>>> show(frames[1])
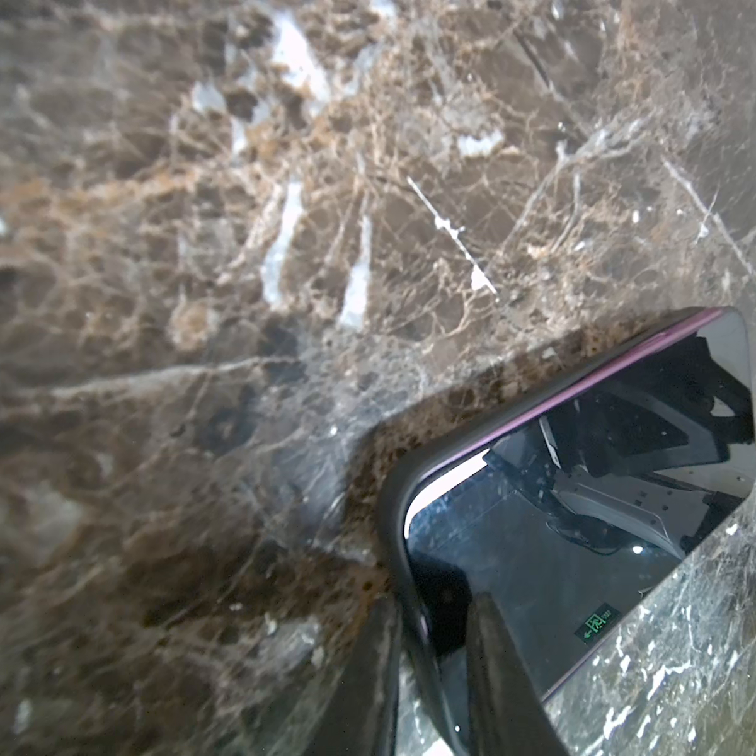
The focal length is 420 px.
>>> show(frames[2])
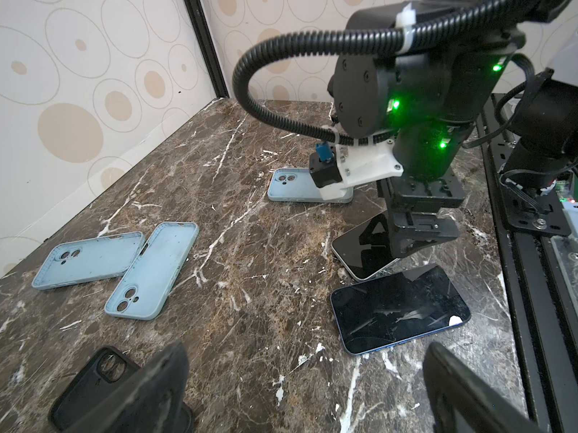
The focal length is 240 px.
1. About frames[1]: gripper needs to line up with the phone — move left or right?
right
